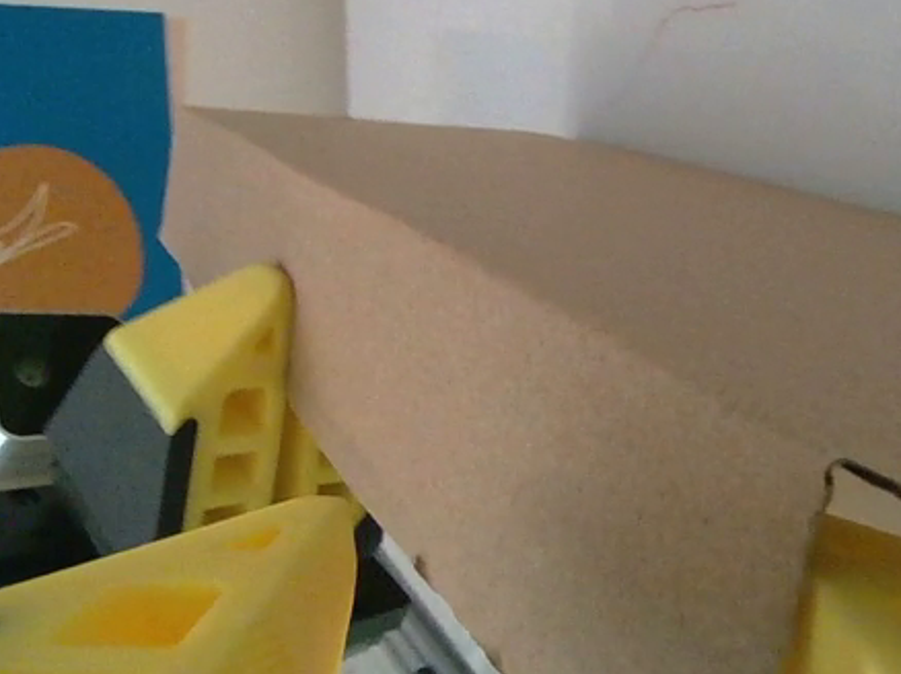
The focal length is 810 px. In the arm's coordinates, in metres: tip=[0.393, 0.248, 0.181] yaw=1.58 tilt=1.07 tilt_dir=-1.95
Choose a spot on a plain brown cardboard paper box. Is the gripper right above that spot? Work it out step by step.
Plain brown cardboard paper box: at (591, 368)
Going straight down, the gripper lands at: (578, 527)
Gap right in the picture ≈ -0.002 m
Gap up in the picture ≈ 0.019 m
Picture right, in the arm's axes = (cos(yaw), sin(yaw)) = (cos(1.58), sin(1.58)) = (-0.009, 1.000)
Picture up, in the arm's axes = (-sin(yaw), cos(yaw)) = (-1.000, -0.009)
Move = gap right × picture right + gap up × picture up = -0.002 × (-0.009, 1.000) + 0.019 × (-1.000, -0.009) = (-0.019, -0.002) m
Goal = tip + move = (0.393, 0.248) + (-0.019, -0.002) = (0.374, 0.246) m
Length of the move = √((-0.019)² + (-0.002)²) = 0.019 m
Lined up (within 0.02 m)? 0.019 < 0.02, so yes
